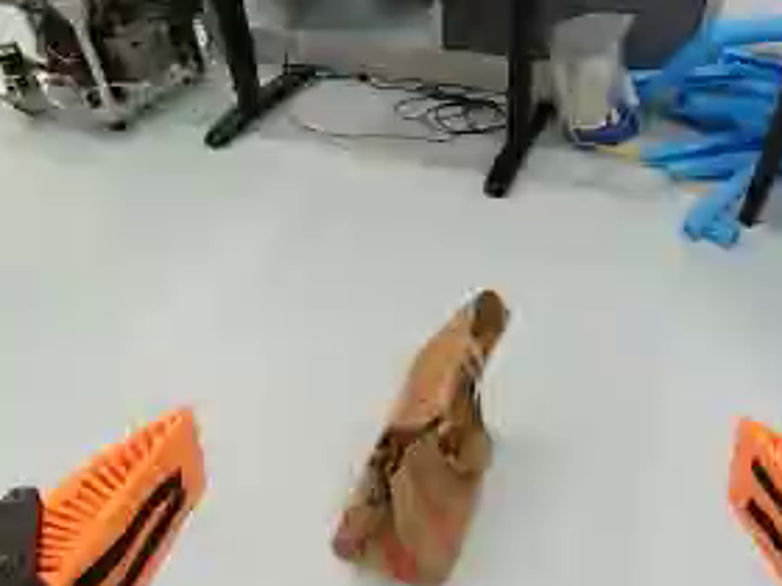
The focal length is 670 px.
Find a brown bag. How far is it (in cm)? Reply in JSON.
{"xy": [417, 459], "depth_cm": 89.0}
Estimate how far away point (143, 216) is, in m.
1.728
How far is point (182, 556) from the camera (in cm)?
103.7
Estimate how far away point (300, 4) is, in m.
2.250
